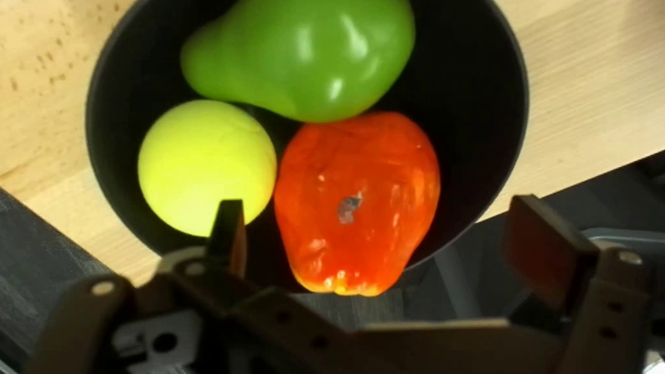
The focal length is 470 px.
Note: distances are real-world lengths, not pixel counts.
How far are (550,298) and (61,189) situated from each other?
0.799 feet

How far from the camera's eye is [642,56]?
24.1cm

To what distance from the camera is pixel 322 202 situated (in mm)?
207

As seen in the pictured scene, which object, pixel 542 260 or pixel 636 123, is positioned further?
pixel 636 123

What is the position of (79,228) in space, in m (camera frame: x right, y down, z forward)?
(-0.149, 0.024, 0.272)

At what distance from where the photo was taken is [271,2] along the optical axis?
0.167 m

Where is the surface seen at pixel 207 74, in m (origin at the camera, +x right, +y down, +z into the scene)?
(-0.053, -0.047, 0.197)

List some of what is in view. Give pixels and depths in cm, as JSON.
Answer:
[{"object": "red bell pepper", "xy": [358, 186], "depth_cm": 20.2}, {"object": "black bowl", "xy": [468, 89], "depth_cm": 21.5}]

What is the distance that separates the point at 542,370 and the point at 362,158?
0.416ft

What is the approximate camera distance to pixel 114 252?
286 millimetres

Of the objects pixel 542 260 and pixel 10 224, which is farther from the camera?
pixel 10 224

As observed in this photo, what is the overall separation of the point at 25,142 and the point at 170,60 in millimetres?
93

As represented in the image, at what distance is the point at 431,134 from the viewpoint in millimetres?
240

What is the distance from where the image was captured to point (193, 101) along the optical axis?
22.9 cm

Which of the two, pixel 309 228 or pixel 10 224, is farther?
pixel 10 224

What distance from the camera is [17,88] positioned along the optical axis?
0.712 ft

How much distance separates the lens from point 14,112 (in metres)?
0.224

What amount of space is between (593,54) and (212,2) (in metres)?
0.182
